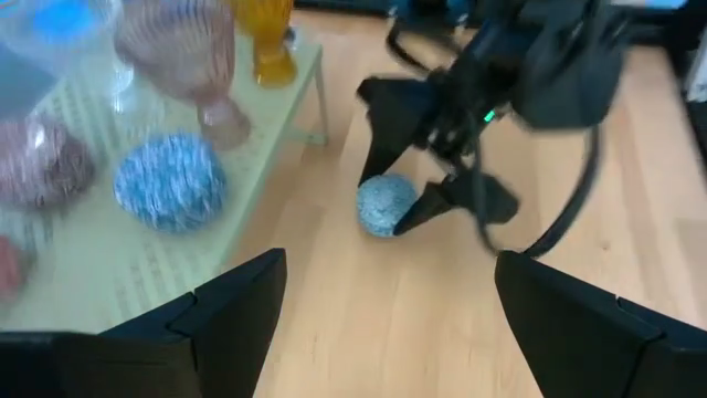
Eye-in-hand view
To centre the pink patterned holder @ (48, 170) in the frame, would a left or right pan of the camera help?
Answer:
Left
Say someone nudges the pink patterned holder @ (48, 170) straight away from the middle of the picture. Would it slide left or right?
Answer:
Left
